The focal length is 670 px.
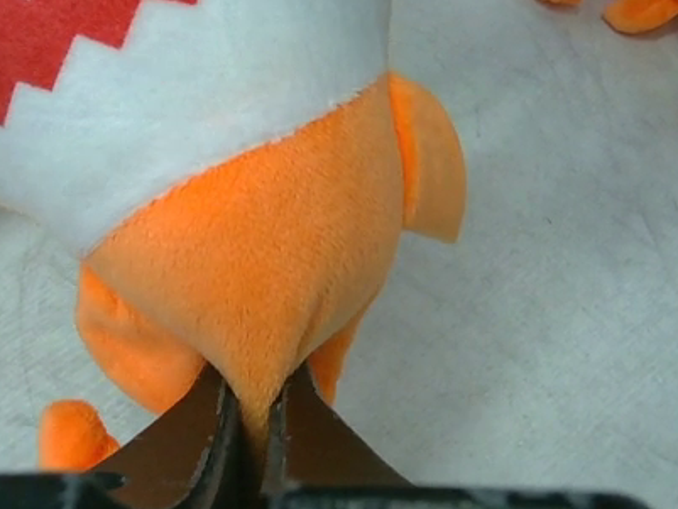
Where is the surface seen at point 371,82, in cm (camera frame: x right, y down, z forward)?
(0.6, -3.3, 13.1)

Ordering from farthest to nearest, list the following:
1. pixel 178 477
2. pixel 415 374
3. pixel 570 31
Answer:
pixel 570 31 → pixel 415 374 → pixel 178 477

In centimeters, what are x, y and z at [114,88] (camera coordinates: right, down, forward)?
(-3.8, -2.8, 11.0)

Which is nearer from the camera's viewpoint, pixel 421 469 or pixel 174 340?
pixel 174 340

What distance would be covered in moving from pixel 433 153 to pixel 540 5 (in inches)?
14.06

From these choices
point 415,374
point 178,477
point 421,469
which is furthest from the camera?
point 415,374

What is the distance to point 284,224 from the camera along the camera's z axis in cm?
11.4

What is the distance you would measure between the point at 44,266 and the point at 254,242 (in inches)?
11.95

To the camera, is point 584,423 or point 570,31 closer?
point 584,423

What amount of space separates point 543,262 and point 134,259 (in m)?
0.298

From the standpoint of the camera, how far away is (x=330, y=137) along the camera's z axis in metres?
0.121

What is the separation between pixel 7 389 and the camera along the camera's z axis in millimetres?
340

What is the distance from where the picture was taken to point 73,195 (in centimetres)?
11.6

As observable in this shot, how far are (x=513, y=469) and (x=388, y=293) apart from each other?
0.358 ft

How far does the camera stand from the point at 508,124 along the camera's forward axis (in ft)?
1.363

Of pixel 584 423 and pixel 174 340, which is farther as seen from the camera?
pixel 584 423

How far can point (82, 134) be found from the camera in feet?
0.366

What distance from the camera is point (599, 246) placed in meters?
0.378

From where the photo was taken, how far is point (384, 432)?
33.2cm

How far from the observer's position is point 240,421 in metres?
0.098

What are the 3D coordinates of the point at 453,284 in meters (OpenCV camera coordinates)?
(0.062, 0.017, 0.368)

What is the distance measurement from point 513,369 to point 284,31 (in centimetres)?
27.0

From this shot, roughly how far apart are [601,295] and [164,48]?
312 mm
